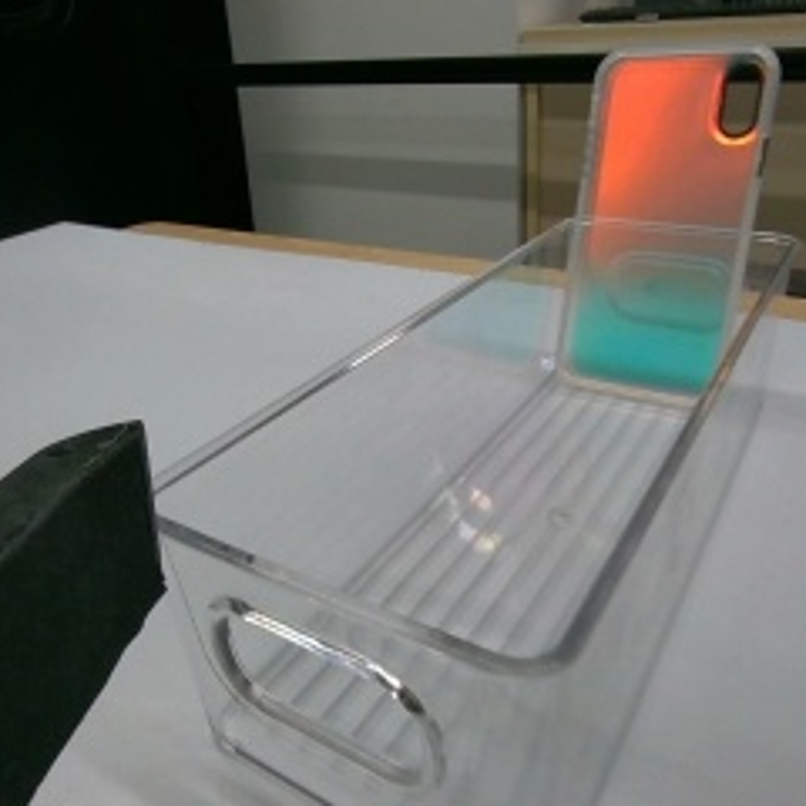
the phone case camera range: 304 millimetres
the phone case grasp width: 74 millimetres
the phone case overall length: 140 millimetres
